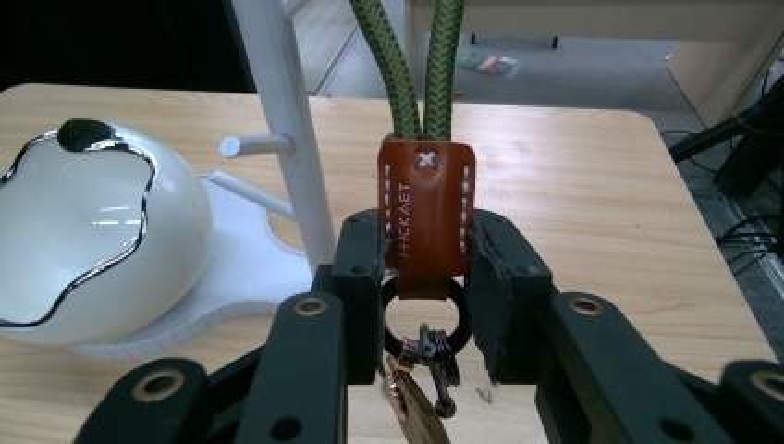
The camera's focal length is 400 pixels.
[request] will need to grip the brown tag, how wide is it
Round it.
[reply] Around 2cm.
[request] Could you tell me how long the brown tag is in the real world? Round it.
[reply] Around 4cm.
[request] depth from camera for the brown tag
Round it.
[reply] Around 9cm.
